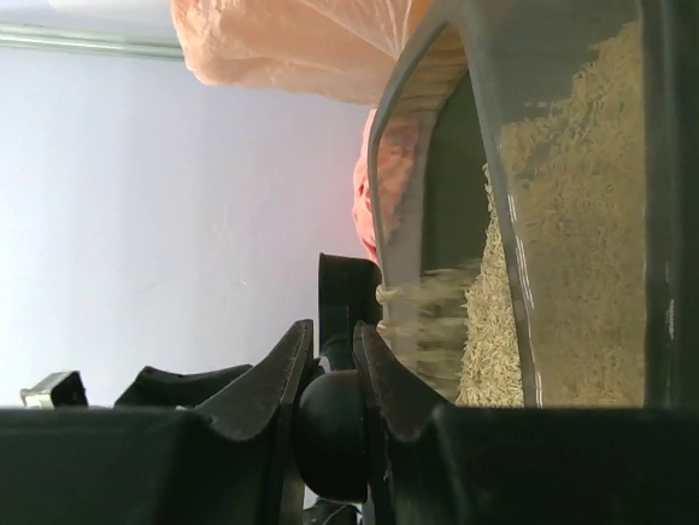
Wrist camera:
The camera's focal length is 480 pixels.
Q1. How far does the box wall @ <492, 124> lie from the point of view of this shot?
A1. 0.155 meters

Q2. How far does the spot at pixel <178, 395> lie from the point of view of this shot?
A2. 0.455 meters

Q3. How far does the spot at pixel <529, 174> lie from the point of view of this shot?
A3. 0.149 meters

